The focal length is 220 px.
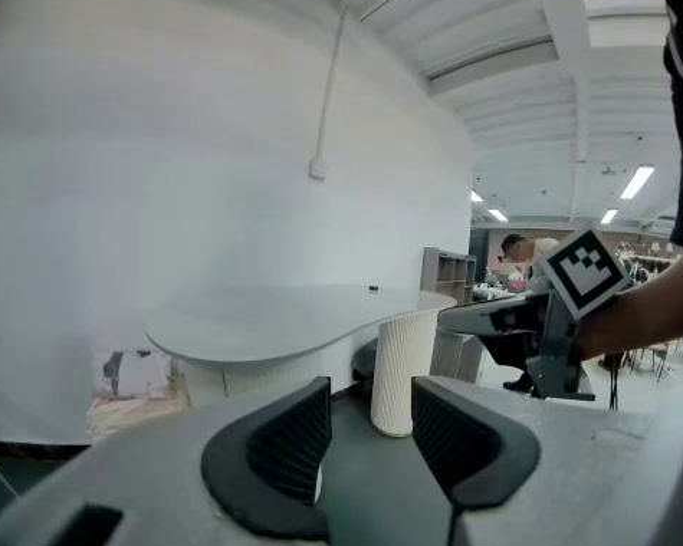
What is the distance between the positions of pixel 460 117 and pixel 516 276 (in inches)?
116.02

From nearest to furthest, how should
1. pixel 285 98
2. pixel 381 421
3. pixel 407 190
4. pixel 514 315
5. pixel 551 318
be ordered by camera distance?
pixel 551 318, pixel 514 315, pixel 285 98, pixel 381 421, pixel 407 190

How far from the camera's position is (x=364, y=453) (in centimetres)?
86.3

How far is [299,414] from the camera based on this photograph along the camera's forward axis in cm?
8.6

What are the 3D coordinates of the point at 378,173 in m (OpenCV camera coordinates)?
(0.226, -0.640, 1.294)

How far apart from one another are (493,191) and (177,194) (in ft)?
18.00

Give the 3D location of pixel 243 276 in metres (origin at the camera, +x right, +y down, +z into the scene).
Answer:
(-0.416, 0.015, 0.899)

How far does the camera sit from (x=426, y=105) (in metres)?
1.55

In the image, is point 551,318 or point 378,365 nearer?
point 551,318

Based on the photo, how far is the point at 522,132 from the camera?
6.108 feet

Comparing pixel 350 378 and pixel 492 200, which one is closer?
pixel 350 378

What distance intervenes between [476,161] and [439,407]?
4.11 metres

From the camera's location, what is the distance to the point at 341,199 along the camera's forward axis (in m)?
1.15

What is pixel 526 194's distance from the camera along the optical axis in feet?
11.84

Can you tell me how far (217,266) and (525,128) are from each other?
330.5cm

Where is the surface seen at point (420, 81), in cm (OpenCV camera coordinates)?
(64.9, -173.9, 148.3)

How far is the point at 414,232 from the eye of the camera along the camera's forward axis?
1.57 m

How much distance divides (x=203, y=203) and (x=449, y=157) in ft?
6.94

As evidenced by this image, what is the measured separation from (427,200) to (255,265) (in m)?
1.42

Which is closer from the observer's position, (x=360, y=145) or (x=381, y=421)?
(x=381, y=421)

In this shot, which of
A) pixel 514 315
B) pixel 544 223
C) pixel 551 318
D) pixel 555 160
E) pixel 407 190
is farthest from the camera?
pixel 544 223

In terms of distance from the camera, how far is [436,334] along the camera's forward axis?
1.52 meters

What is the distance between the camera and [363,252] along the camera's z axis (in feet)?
4.19
